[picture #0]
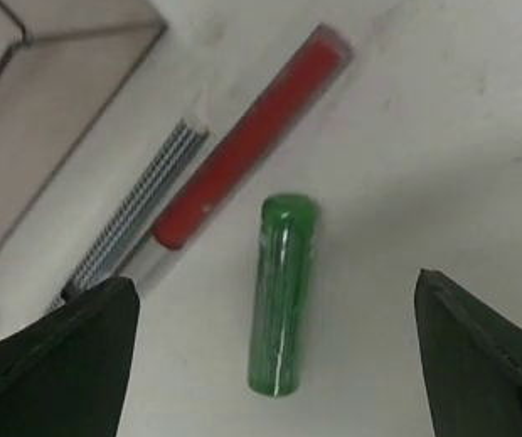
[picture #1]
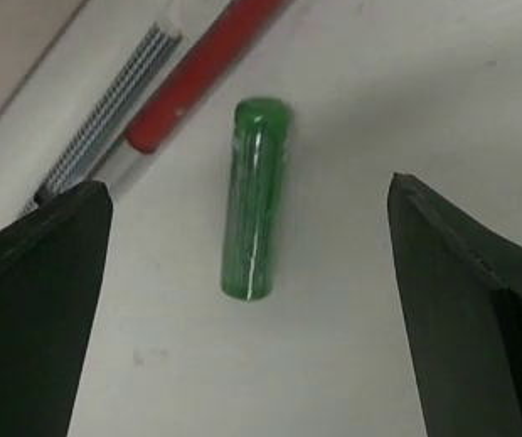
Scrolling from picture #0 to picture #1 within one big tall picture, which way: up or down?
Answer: down
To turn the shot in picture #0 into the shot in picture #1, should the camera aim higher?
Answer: no
